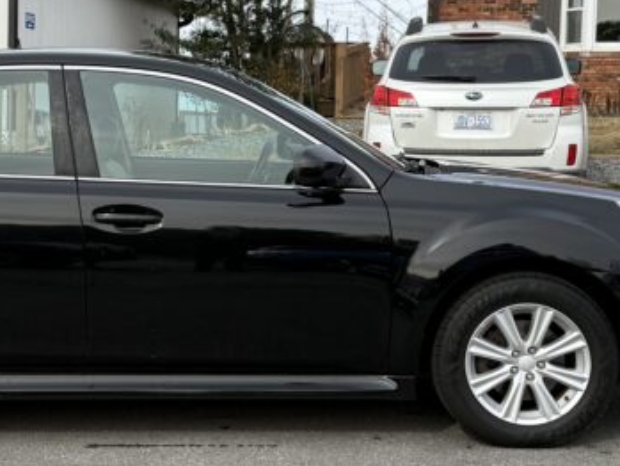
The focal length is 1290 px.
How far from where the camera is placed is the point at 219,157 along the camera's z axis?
5184mm

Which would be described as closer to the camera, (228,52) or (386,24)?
(228,52)

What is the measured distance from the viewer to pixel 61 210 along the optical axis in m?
4.95

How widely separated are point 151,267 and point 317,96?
1935cm

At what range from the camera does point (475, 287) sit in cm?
513

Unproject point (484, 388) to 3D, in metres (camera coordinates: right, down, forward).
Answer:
(0.67, 0.60, 5.11)

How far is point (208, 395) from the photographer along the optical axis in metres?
5.04

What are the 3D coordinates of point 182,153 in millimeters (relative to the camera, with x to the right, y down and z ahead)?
(-516, -319, 5174)

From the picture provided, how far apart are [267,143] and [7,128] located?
1.06 metres

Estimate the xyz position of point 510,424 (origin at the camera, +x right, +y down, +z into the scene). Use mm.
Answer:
(772, 740, 5146)

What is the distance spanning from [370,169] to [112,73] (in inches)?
43.9

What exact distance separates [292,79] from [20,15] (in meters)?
5.64

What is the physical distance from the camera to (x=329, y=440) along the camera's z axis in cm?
529

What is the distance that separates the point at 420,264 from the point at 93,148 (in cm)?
136

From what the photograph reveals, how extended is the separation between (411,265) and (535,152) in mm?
5314

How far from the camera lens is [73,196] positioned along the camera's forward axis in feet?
16.4

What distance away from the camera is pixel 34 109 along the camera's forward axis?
5.09 metres

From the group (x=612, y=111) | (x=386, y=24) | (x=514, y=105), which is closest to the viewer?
(x=514, y=105)

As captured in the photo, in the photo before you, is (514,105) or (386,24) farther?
(386,24)

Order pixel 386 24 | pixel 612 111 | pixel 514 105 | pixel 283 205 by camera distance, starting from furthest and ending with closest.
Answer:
pixel 386 24
pixel 612 111
pixel 514 105
pixel 283 205

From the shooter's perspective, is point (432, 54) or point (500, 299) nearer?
point (500, 299)

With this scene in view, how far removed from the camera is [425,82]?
10.3 metres

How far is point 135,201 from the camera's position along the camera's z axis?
5.00m
